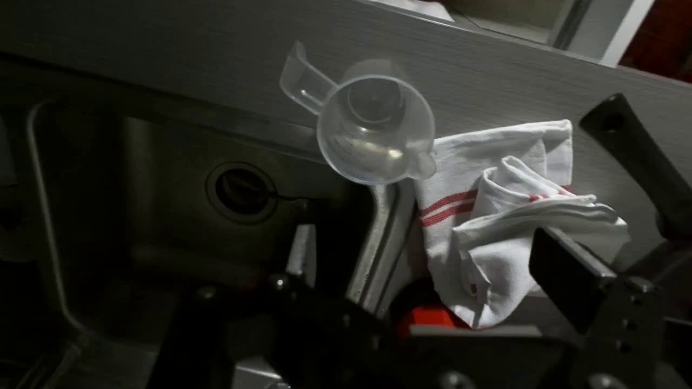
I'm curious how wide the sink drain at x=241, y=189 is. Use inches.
Approximately 4.5 inches.
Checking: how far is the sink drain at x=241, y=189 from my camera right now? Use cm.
Approximately 63.4 centimeters.
